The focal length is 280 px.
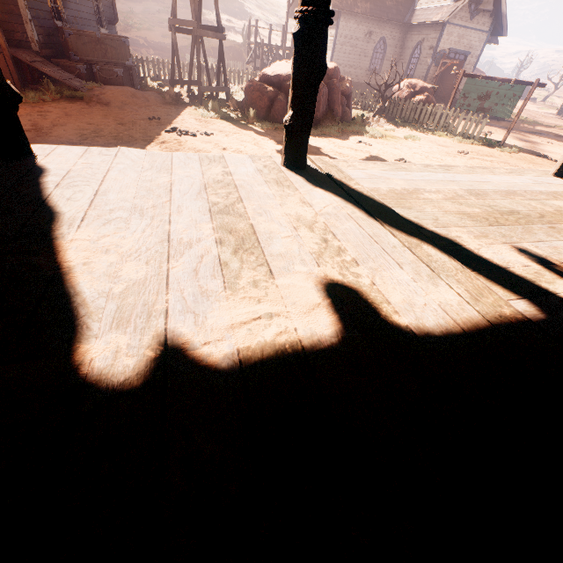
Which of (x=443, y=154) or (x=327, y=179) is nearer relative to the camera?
(x=327, y=179)

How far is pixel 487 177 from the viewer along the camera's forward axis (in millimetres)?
3727

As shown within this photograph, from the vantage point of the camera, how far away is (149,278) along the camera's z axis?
1.36 m

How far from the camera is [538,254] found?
81.8 inches

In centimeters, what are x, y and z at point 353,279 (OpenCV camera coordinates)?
(39, -1, 154)

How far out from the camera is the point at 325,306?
133 cm

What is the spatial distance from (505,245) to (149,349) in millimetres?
2489

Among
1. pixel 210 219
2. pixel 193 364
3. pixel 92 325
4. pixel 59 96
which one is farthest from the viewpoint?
pixel 59 96

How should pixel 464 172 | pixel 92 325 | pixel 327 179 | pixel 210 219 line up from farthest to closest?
pixel 464 172, pixel 327 179, pixel 210 219, pixel 92 325

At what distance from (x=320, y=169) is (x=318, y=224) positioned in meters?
1.32

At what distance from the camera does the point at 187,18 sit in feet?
113

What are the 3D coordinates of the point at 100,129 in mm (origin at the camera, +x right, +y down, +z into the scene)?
(-4337, -3641, 6754)

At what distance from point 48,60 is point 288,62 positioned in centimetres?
857

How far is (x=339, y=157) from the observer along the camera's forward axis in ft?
24.2

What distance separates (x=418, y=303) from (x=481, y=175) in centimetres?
340

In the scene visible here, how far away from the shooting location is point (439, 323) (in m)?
1.35

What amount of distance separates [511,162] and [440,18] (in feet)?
52.2

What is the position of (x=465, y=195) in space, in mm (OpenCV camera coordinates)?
(1951, -908, 2980)

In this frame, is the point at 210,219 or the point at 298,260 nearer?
the point at 298,260

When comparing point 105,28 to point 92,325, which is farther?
point 105,28

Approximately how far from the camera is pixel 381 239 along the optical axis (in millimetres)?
1948

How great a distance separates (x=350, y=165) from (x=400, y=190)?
0.77 metres

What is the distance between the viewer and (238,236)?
1.74m
